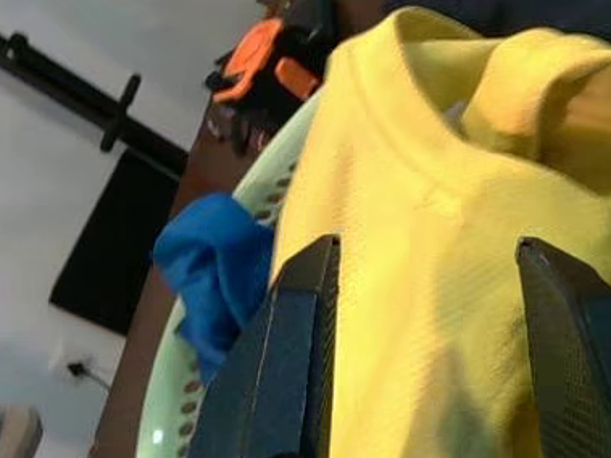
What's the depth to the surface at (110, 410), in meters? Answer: Around 0.557 meters.
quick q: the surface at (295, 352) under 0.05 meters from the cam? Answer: no
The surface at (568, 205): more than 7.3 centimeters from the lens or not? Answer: yes
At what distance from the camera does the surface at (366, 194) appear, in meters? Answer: Maybe 0.154 meters.
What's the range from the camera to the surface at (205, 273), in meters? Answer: 0.320 meters or so.
